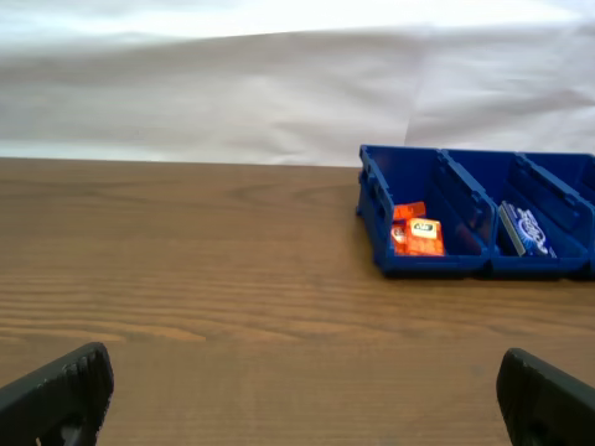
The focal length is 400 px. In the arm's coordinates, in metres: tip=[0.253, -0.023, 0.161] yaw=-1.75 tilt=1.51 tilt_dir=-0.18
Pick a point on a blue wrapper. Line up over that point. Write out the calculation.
Blue wrapper: pixel (526, 234)
Where the gripper would land: below the image
Error right in the image ≈ 0.225 m
Error up in the image ≈ 0.297 m
Image right, in the arm's axes = (cos(yaw), sin(yaw)) = (cos(-1.75), sin(-1.75)) = (-0.178, -0.984)
Image up, in the arm's axes = (-sin(yaw), cos(yaw)) = (0.984, -0.178)
Move = error right × image right + error up × image up = 0.225 × (-0.178, -0.984) + 0.297 × (0.984, -0.178) = (0.252, -0.274) m
New position = tip + move = (0.253, -0.023) + (0.252, -0.274) = (0.505, -0.297) m
Length of the move = √(0.252² + (-0.274)²) = 0.372 m
Lined up before moving (within 0.02 m)? 0.372 ≥ 0.02, so no
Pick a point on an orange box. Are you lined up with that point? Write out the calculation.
Orange box: pixel (424, 231)
Where the gripper would land: below the image
Error right in the image ≈ 0.121 m
Error up in the image ≈ 0.295 m
Image right, in the arm's axes = (cos(yaw), sin(yaw)) = (cos(-1.75), sin(-1.75)) = (-0.178, -0.984)
Image up, in the arm's axes = (-sin(yaw), cos(yaw)) = (0.984, -0.178)
Move = error right × image right + error up × image up = 0.121 × (-0.178, -0.984) + 0.295 × (0.984, -0.178) = (0.269, -0.172) m
New position = tip + move = (0.253, -0.023) + (0.269, -0.172) = (0.522, -0.195) m
Length of the move = √(0.269² + (-0.172)²) = 0.319 m
Lined up (within 0.02 m)? 0.319 ≥ 0.02, so no
